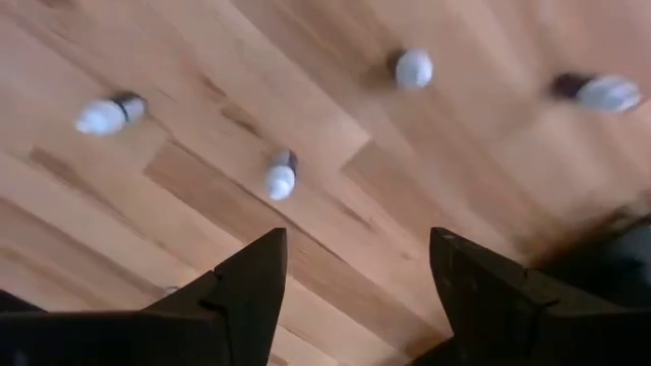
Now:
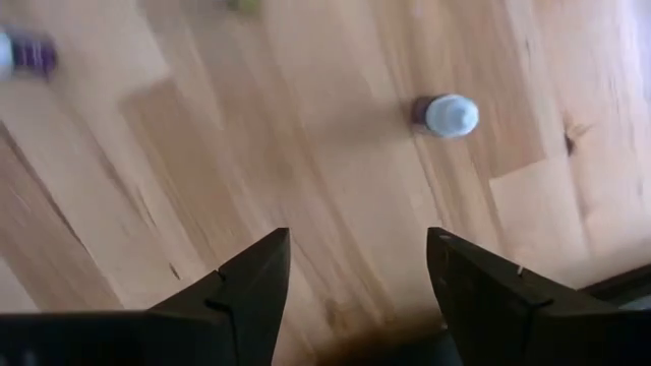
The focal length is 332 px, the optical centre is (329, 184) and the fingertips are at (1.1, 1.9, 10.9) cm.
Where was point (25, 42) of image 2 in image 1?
[279, 155]
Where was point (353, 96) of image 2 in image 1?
[504, 98]
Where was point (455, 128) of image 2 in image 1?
[614, 106]
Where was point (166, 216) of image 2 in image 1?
[391, 226]
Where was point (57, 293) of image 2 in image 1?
[341, 293]
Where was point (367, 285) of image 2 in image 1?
[543, 217]
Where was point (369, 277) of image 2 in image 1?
[543, 212]
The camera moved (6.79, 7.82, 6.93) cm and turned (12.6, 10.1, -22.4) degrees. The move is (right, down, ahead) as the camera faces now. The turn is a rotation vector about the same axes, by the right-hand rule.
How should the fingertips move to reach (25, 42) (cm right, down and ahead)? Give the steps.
In image 1: (279, 155)
Lens distortion: small
With the camera's turn undone = (279, 155) rotated by (-12.6, -10.1, 22.4) degrees = (220, 198)
Disparity in x = 220 - 25 = 195 px
Pixels from centre = 220 - 329 = -109 px
Depth = (focal length · move right - pixels from centre · move ahead) / disparity = (332 · 6.79 - (-109) · 6.93) / 195 = (2254.28 - (-755.37)) / 195 = 3009.65 / 195 = 15.4 cm
Right of the camera ≈ -14.3 cm
Down from the camera ≈ -6.7 cm
Offset = (right, down, depth) - fingertips = (-14.3, -6.7, 15.4) - (1.1, 1.9, 10.9) = (-15.4, -8.6, 4.5) cm
If I closed now, would that point be between the fingertips? no
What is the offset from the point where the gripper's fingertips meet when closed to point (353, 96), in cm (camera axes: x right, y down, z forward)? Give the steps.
In image 1: (504, 98)
Lens distortion: small
With the camera's turn undone = (504, 98) rotated by (-12.6, -10.1, 22.4) degrees = (439, 230)
Disparity in y = 230 - 96 = 134 px
Pixels from centre = 230 - 184 = 46 px
Depth = (focal length · move down - pixels from centre · move ahead) / disparity = (332 · 7.82 - 46 · 6.93) / 134 = (2596.24 - 318.78) / 134 = 2277.46 / 134 = 17.0 cm
Right of the camera = (x - centre x) · depth / focal length = (353 - 329) · 17.0 / 332 = 1.2 cm
Down from the camera = (y - centre y) · depth / focal length = (96 - 184) · 17.0 / 332 = -4.5 cm
Offset = (right, down, depth) - fingertips = (1.2, -4.5, 17.0) - (1.1, 1.9, 10.9) = (0.1, -6.4, 6.1) cm
If I closed now, would that point be between the fingertips? no
